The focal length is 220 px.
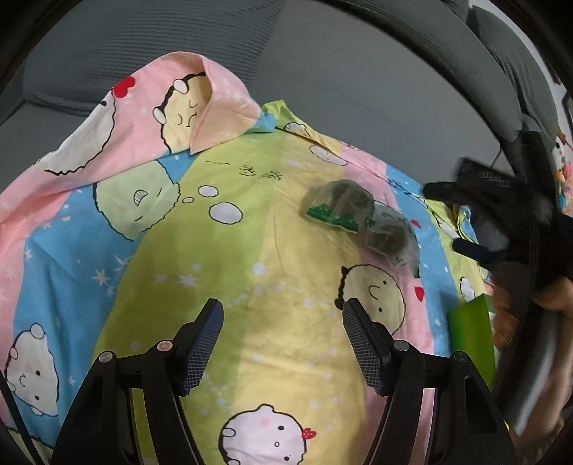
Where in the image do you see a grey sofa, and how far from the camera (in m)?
(358, 72), 0.349 m

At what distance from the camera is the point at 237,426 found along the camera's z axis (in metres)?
0.122

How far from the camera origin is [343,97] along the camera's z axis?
394 millimetres

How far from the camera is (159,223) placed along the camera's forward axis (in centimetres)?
20.8

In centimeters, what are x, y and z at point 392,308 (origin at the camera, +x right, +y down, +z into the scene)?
(13.1, 7.8, 23.7)

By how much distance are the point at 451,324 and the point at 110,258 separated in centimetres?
45.0

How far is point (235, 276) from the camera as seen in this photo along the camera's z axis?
19.6 cm

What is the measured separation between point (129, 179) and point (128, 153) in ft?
0.104

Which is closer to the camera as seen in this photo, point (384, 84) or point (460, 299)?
point (460, 299)

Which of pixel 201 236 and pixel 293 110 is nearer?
pixel 201 236

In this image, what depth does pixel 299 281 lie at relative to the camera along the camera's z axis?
0.216 metres

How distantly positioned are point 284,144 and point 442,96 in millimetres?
424

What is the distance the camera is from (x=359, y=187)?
0.854 ft

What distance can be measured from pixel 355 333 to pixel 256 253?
0.469ft

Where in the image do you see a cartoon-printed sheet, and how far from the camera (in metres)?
(150, 258), 0.181 metres

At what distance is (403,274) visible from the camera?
27.8cm

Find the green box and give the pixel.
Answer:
(471, 333)

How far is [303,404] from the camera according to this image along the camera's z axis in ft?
0.486

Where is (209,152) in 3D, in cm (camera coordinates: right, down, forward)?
(-11.5, -14.2, 30.6)

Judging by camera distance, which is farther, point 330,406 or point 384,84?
point 384,84
